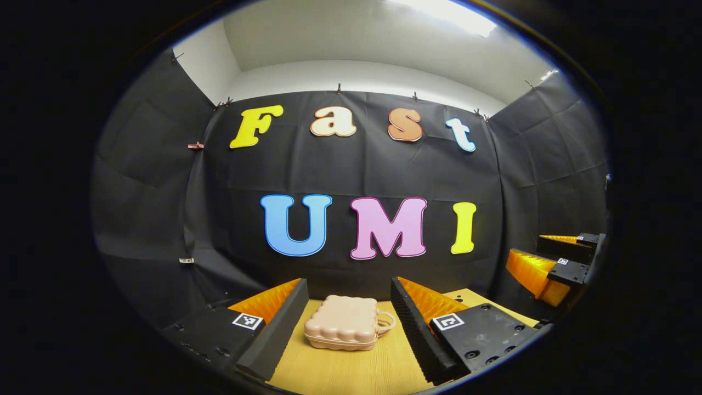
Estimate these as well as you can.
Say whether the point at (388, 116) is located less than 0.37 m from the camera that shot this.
no

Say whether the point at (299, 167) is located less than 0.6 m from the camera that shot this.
no

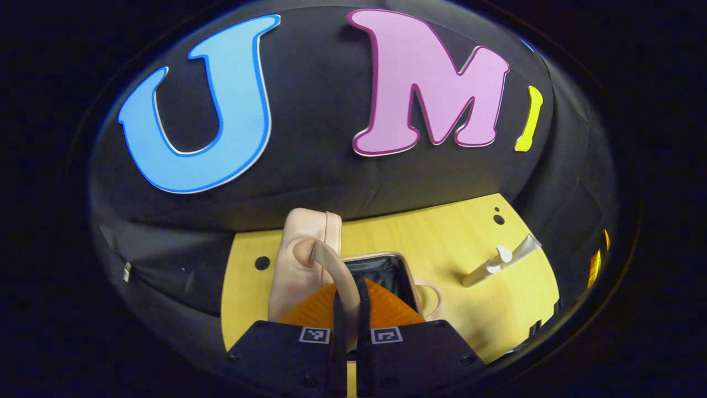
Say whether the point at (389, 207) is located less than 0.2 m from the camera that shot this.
no

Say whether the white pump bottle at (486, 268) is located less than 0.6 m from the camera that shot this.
yes

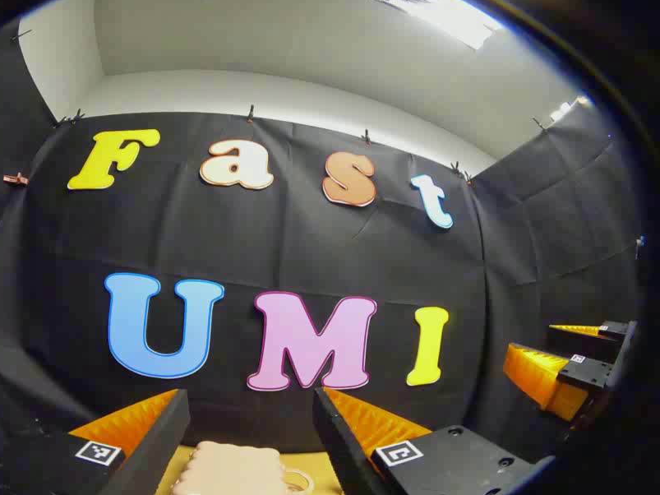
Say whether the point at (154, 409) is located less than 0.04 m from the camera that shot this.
no

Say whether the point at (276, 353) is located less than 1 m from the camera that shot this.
yes

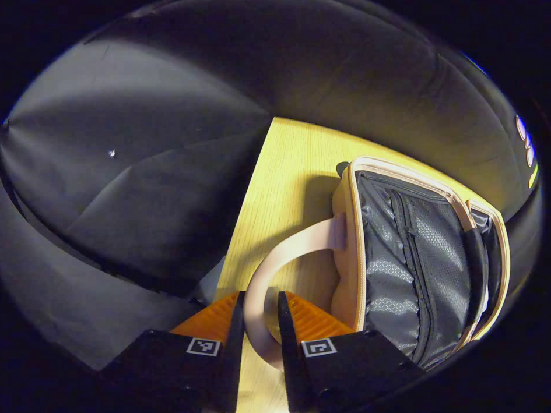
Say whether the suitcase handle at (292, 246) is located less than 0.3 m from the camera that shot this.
yes

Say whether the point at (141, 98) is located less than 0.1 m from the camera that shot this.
no

